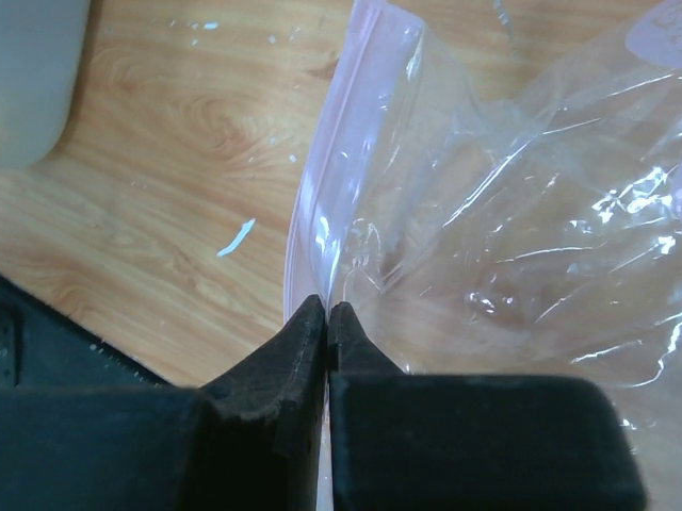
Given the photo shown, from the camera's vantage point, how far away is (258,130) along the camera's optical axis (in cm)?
22.3

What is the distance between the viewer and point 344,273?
208mm

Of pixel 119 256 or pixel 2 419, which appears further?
pixel 119 256

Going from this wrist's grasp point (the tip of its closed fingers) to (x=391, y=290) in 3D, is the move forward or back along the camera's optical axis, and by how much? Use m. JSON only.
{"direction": "forward", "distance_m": 0.054}

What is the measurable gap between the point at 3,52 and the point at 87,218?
0.108 meters

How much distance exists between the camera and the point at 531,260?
0.172 m

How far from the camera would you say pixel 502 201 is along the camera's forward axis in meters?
0.173

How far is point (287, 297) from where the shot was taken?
0.228 metres

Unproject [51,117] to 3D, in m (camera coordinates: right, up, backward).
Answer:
(-0.171, 0.082, -0.270)

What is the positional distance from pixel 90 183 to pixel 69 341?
0.125m

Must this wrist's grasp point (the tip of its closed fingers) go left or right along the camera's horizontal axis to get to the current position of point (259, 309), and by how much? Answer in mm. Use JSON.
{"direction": "left", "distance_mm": 39}

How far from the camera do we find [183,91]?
240 mm

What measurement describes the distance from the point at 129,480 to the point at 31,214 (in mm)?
372

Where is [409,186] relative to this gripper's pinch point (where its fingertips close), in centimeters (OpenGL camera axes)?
(3.2, 4.6, -4.0)

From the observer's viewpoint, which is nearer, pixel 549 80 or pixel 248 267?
pixel 549 80

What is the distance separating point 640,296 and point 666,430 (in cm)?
5.0

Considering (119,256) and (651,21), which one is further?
(119,256)

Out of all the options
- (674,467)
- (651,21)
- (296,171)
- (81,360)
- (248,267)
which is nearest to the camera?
(651,21)

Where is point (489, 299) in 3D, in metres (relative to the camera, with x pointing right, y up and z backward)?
(0.060, -0.018, -0.184)

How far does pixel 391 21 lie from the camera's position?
0.177 meters

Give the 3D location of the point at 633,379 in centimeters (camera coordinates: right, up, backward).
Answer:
(10.7, -4.5, -16.4)

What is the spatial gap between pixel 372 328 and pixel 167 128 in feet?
0.512

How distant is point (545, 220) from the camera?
168 mm

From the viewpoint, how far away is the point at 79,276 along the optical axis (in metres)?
0.319

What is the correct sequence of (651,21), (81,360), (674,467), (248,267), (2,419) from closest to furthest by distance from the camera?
(2,419)
(651,21)
(674,467)
(248,267)
(81,360)

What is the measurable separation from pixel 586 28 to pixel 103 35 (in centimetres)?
25.1

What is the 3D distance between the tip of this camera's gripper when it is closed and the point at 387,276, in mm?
59
